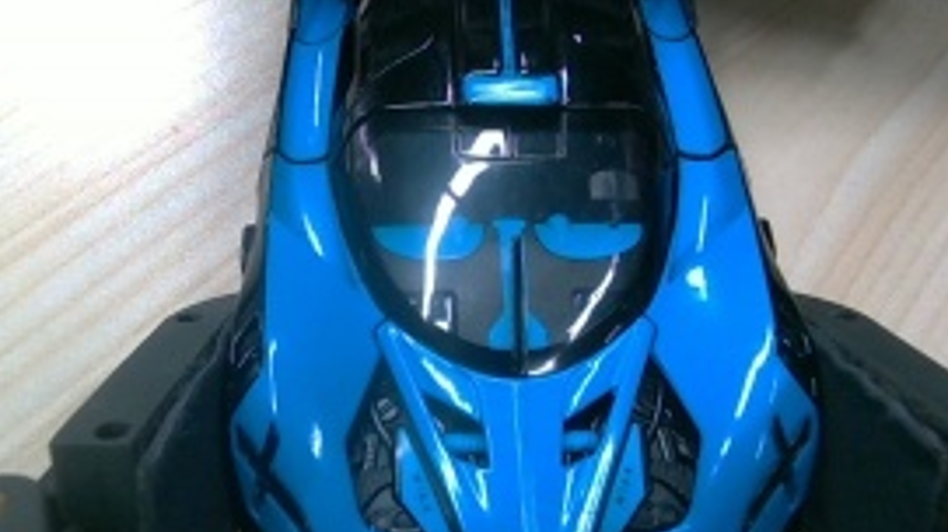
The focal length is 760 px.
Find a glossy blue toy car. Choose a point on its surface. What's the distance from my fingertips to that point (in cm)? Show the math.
Where the fingertips would meet: at (499, 344), depth ≈ 11.4 cm
Glossy blue toy car: at (522, 428), depth ≈ 7.5 cm
Ahead = object depth - fingertip depth = 7.5 - 11.4 = -3.9 cm
Right of the fingertips ≈ -0.1 cm
Down from the fingertips ≈ 0.6 cm
Total distance = √(ahead² + right² + down²) = √((-3.9)² + (-0.1)² + 0.6²) = 3.9 cm
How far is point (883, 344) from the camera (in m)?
0.078
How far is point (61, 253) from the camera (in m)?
0.121
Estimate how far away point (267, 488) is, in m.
0.074
